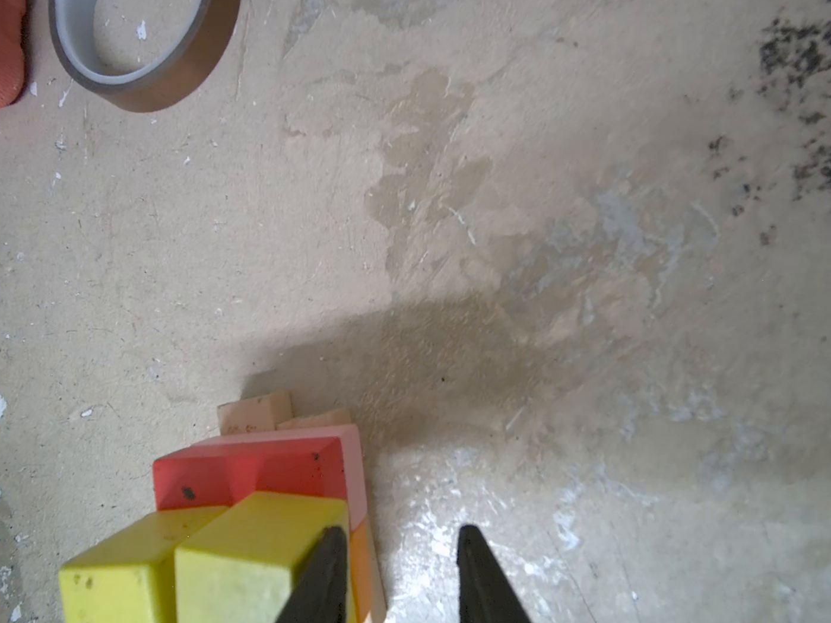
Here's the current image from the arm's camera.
Scanning this photo from top to bottom, which do you reach first, the red block near column 207, row 474 or the brown tape roll?
the brown tape roll
Would pulling the brown tape roll to the left bring it closer to the centre of the photo?
no
If you pull the brown tape roll toward the centre of the photo, on which side of it are you, left or right?
right
Is the red block near column 207, row 474 closer to the right or left edge of the photo?
left
